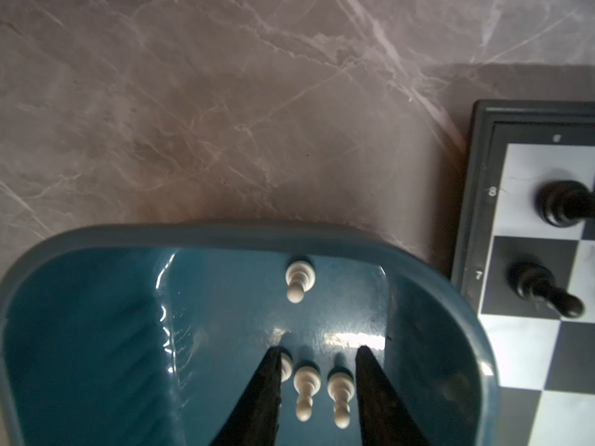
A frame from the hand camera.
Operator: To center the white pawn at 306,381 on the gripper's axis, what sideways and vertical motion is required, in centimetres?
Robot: The gripper should go 0.6 cm to the left and 5.4 cm down.
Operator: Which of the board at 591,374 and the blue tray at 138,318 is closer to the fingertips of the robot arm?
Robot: It's the blue tray that's closer.
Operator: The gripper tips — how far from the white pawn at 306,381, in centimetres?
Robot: Looks like 6.1 cm.
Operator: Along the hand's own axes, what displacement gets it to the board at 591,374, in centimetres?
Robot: The fingertips will meet the board at 591,374 after a gripper-frame move of 12.9 cm to the right, 2.6 cm down and 1.1 cm forward.
